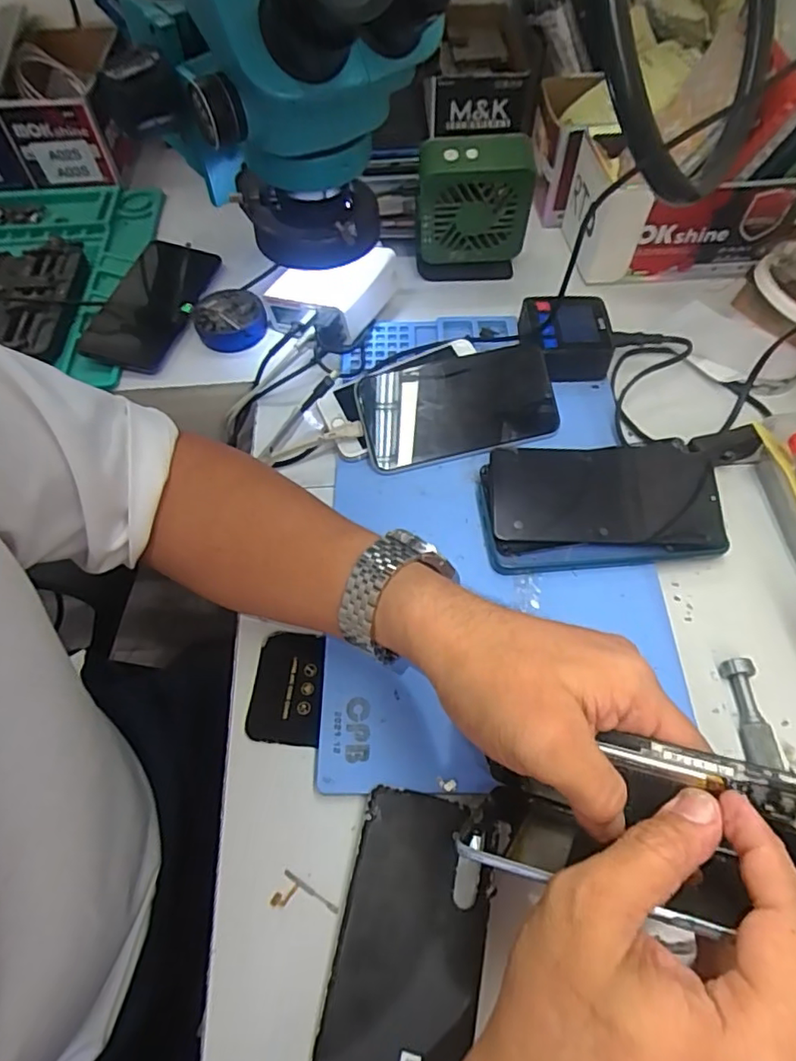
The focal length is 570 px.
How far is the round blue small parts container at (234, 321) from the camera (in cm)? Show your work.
Edge pixels: (191, 321), (267, 321)
True size ≈ 6.9 cm
Size in pixels = 267 - 191 = 76 px
Depth = focal length × true size / size in pixels = 570 × 6.9 / 76 = 51.8 cm
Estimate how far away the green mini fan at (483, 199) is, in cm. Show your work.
Edge pixels: (478, 136), (478, 264)
True size ≈ 11.6 cm
Size in pixels = 264 - 136 = 128 px
Depth = focal length × true size / size in pixels = 570 × 11.6 / 128 = 51.7 cm
